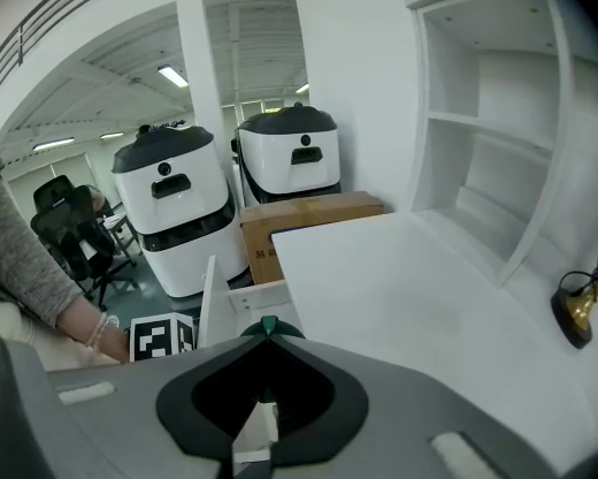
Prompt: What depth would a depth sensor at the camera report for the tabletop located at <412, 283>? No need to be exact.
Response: 252 mm.

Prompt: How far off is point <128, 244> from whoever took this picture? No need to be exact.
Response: 1547 mm.

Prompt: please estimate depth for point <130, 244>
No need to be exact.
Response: 1668 mm.

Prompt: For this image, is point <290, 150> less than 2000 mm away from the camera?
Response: Yes.

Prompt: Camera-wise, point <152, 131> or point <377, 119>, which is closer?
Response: Point <152, 131>.

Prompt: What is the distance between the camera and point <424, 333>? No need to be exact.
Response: 185 mm.

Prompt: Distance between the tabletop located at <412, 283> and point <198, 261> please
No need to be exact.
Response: 868 mm.

